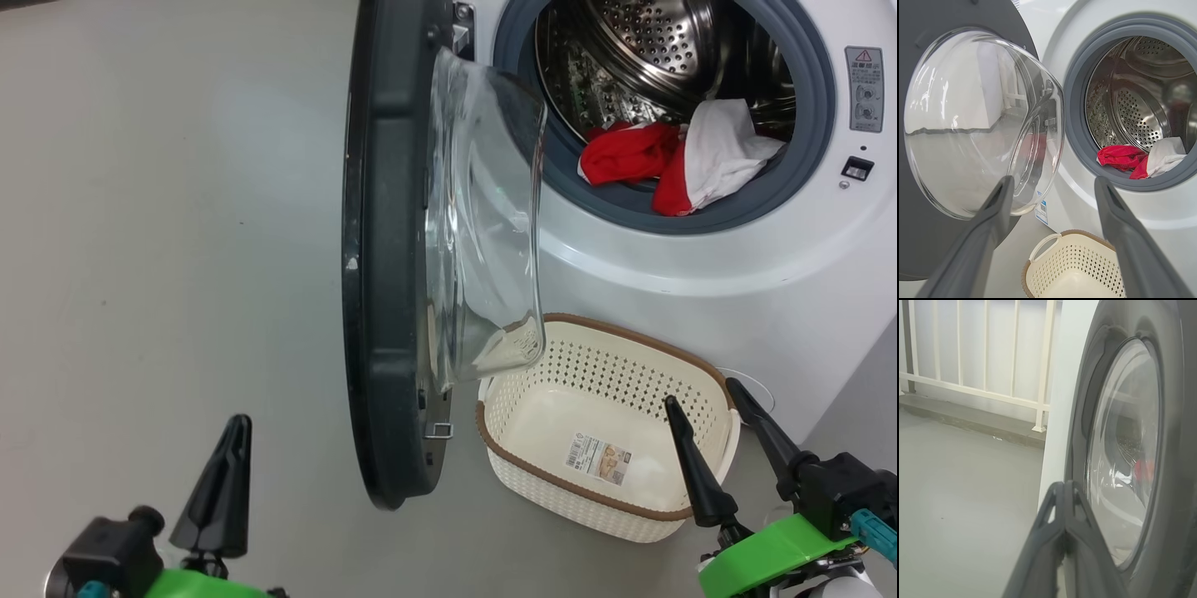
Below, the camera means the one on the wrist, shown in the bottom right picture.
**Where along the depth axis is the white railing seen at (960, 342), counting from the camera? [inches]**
The depth is 62.7 inches.

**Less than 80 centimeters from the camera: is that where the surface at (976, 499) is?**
No

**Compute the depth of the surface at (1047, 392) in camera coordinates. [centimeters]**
About 150.6 centimeters.

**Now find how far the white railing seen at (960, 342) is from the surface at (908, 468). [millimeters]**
823 millimeters or so.

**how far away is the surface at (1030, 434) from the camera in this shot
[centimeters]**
Estimated at 154.6 centimeters.

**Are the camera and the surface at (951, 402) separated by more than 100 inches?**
No

